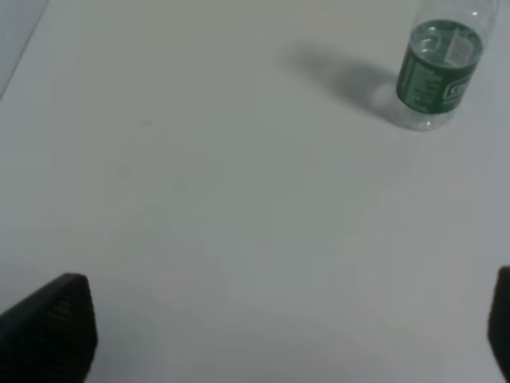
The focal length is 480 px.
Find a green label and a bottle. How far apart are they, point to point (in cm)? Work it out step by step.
Green label: at (434, 77), depth ≈ 39.5 cm
Bottle: at (452, 29), depth ≈ 37.5 cm
Difference in the image plane ≈ 3.2 cm
Depth difference = 39.5 - 37.5 = 2.0 cm
Straight-line distance = √(difference in the image plane² + depth difference²) = √(3.2² + 2.0²) = 3.8 cm
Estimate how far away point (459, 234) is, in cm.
38.4
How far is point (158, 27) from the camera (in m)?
0.55
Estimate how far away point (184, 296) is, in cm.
35.3
